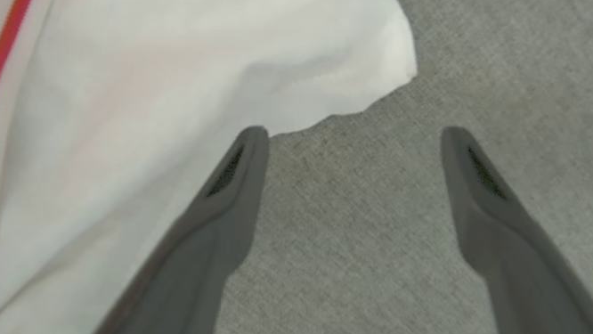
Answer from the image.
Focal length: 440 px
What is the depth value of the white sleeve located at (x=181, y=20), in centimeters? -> 12.0 centimeters
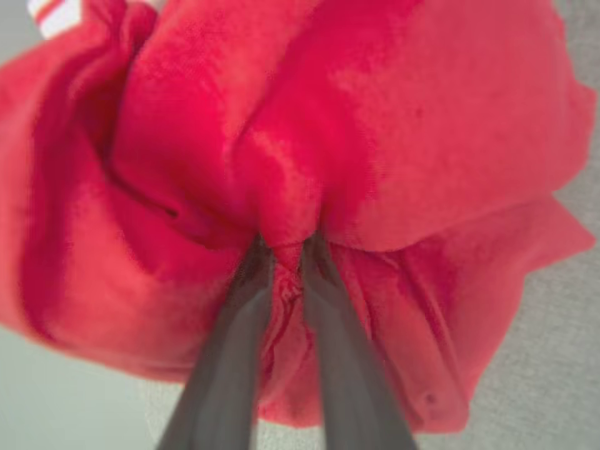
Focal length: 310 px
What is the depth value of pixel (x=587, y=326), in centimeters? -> 10.4 centimeters
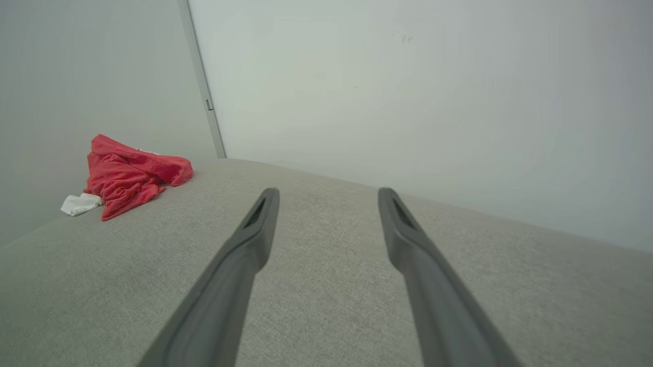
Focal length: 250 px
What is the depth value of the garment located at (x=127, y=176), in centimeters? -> 43.4 centimeters
